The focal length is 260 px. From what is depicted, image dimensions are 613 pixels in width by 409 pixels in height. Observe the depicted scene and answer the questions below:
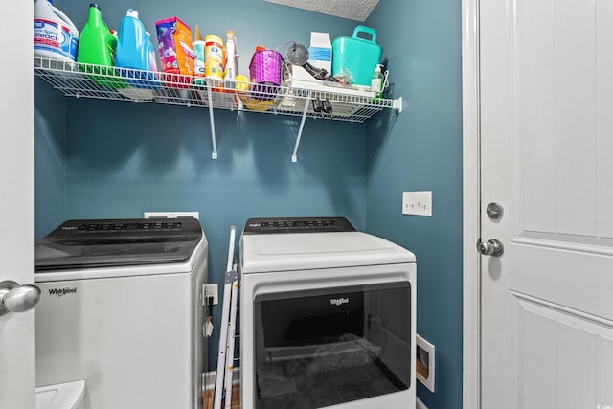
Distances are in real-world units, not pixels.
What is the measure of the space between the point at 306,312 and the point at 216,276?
93cm

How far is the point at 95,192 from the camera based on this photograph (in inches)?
58.8

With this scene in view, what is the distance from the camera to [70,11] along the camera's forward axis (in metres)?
1.44

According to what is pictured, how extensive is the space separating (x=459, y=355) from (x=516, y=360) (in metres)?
0.24

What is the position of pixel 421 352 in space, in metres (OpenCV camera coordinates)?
(0.61, 0.78, 1.36)

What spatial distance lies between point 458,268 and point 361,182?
0.97 meters

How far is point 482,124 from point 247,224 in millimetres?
1293

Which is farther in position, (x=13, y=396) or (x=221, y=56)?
(x=221, y=56)

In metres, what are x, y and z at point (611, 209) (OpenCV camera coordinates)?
(0.81, 0.01, 0.69)

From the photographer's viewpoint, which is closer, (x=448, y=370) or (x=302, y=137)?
(x=448, y=370)

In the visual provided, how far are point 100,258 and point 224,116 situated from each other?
44.6 inches

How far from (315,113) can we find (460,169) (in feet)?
3.13

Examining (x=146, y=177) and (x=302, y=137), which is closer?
(x=146, y=177)

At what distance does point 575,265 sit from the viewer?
765 millimetres

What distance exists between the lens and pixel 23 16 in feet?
1.97

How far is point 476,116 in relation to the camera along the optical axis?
105cm

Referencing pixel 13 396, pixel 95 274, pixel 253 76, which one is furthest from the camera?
pixel 253 76

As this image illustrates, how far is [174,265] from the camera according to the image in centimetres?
86

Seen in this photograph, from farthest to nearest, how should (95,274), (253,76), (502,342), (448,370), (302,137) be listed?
(302,137) → (253,76) → (448,370) → (502,342) → (95,274)

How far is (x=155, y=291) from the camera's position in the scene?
829mm

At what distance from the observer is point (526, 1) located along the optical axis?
0.88 metres

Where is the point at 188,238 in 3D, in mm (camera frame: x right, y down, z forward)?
(-577, 168, 1259)

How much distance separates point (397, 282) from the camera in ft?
3.42
